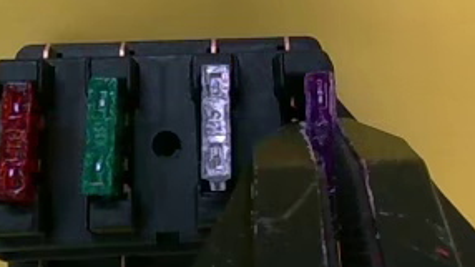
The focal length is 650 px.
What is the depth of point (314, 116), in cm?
10.4
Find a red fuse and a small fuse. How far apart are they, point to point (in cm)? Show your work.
Red fuse: at (19, 130), depth ≈ 11.8 cm
Small fuse: at (215, 75), depth ≈ 12.2 cm
Gap across the image ≈ 3.7 cm
Depth gap = 12.2 − 11.8 = 0.4 cm
Straight-line distance = √(gap across the image² + depth gap²) = √(3.7² + 0.4²) = 3.7 cm
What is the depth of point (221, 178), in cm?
11.8
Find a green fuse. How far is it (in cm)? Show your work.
Position in the image: (103, 163)
Edges: (102, 77), (102, 196)
Size in the image = 196 − 77 = 119 px
Real size ≈ 2.2 cm
Distance = focal length × real size / size in the image = 650 × 2.2 / 119 = 12.0 cm
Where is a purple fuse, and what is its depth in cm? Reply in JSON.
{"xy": [321, 100], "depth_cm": 10.7}
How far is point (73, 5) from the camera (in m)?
0.151
